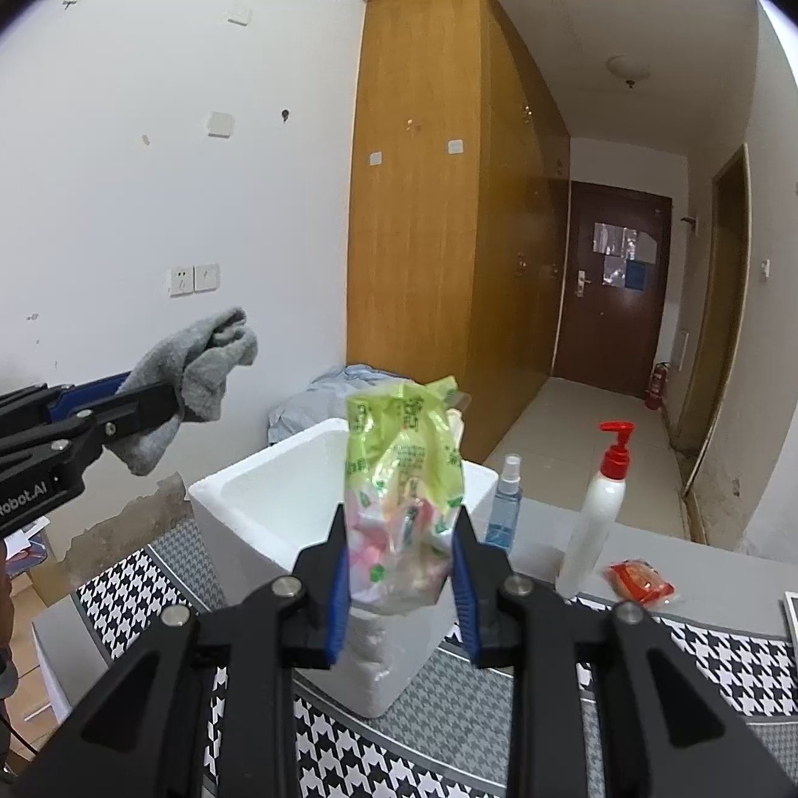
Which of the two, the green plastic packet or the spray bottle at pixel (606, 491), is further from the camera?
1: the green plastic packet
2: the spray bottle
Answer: 2
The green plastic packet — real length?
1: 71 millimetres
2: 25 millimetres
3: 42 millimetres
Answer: 1
